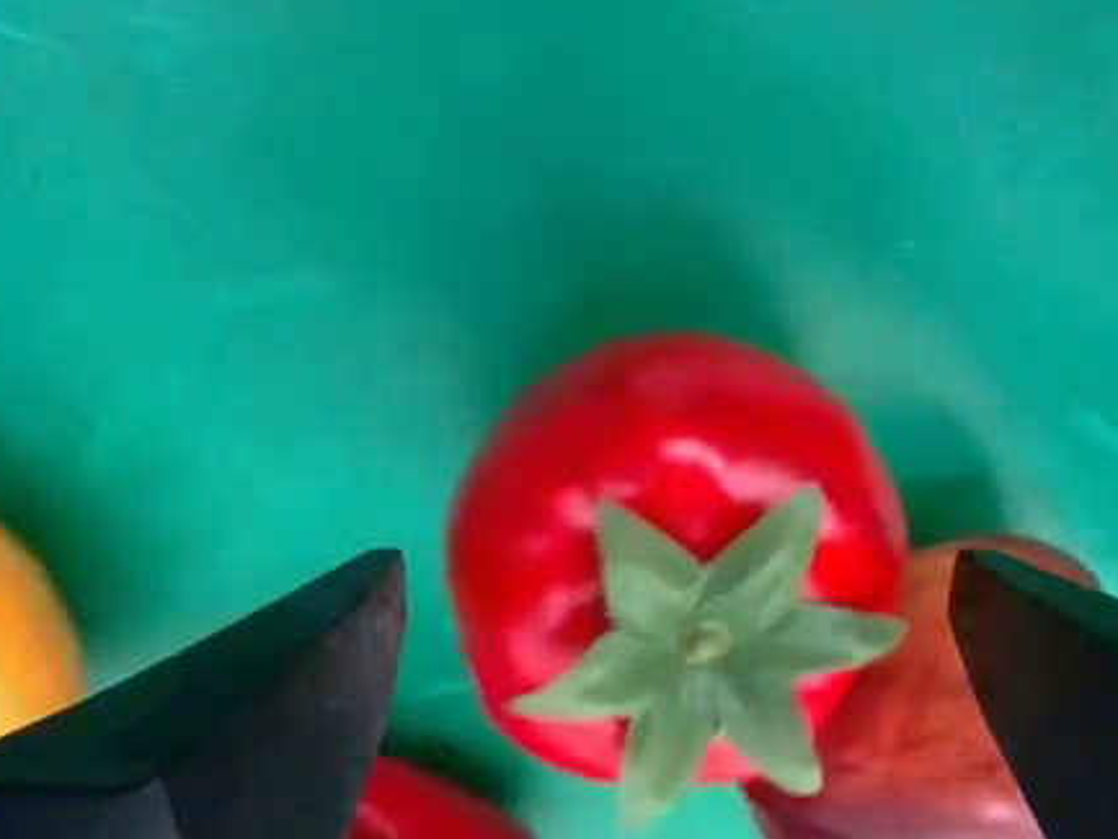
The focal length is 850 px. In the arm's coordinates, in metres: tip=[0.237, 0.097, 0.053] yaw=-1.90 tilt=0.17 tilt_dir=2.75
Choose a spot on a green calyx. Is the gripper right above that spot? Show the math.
Green calyx: at (703, 638)
Where the gripper would land: (695, 535)
Error right in the image ~ 0.002 m
Error up in the image ~ -0.014 m
Image right, in the arm's axes = (cos(yaw), sin(yaw)) = (cos(-1.90), sin(-1.90)) = (-0.323, -0.946)
Image up, in the arm's axes = (-sin(yaw), cos(yaw)) = (0.946, -0.323)
Move = error right * image right + error up * image up = 0.002 * (-0.323, -0.946) + (-0.014) * (0.946, -0.323) = (-0.014, 0.003) m
Goal = tip + move = (0.237, 0.097) + (-0.014, 0.003) = (0.223, 0.100) m
Distance to move = sqrt((-0.014)**2 + 0.003**2) = 0.014 m
Lined up (within 0.02 m)? 0.014 < 0.02, so yes
